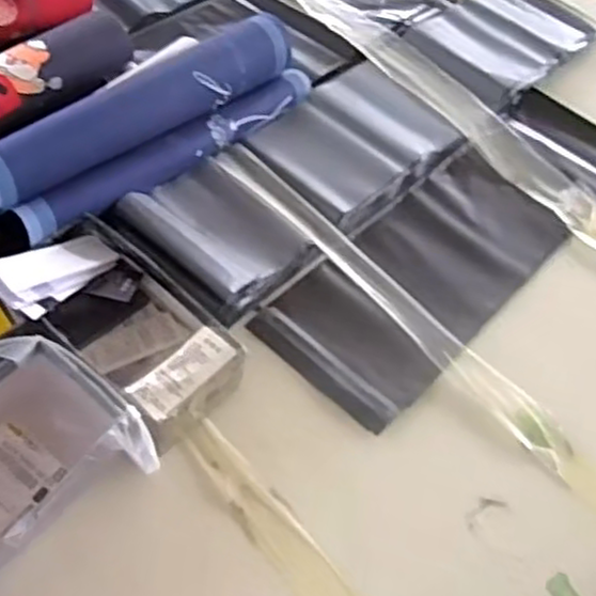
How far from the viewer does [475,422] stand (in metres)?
0.702

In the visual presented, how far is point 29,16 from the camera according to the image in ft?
2.914

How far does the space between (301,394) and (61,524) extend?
9.11 inches

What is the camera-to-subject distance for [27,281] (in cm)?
64.8

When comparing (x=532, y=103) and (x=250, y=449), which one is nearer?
(x=250, y=449)

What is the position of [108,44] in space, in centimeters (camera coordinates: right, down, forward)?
(-21.9, -29.4, 87.3)

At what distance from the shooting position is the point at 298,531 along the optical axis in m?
0.633

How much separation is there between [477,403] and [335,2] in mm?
610

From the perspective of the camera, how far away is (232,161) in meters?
0.825

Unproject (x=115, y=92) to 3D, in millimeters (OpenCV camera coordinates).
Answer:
(-177, -200, 736)

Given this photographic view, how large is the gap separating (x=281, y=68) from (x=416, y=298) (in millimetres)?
303

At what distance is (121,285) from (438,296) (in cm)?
31.2

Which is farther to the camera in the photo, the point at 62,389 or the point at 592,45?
the point at 592,45

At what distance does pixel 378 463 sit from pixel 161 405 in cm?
19.2

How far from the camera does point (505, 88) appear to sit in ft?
3.166

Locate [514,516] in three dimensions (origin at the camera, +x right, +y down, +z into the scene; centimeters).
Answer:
(17.3, 17.5, 66.3)

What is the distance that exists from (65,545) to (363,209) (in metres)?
0.442

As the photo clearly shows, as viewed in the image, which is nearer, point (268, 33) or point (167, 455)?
point (167, 455)

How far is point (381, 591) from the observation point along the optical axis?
614 mm

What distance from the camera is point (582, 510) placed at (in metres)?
0.676

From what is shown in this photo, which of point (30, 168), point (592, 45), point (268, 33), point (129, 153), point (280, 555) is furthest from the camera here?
point (592, 45)

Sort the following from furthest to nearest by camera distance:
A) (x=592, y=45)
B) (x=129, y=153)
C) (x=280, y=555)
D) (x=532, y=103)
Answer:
(x=592, y=45)
(x=532, y=103)
(x=129, y=153)
(x=280, y=555)

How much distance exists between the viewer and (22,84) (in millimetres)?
807
